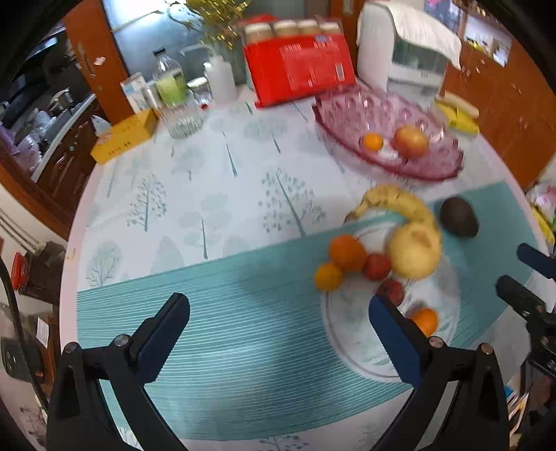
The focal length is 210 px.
**Question:** Between the spot at (131, 245) and the teal mat at (226, 312), what's the distance in centimetres? A rough figure will do.
**Answer:** approx. 19 cm

**Question:** Work out whether the teal mat at (226, 312) or the spot at (303, 214) is the more distant one.
**Answer:** the spot at (303, 214)

**Question:** Which one is deeper in the image, the spot at (300, 268) or the spot at (114, 204)?
**Answer:** the spot at (114, 204)

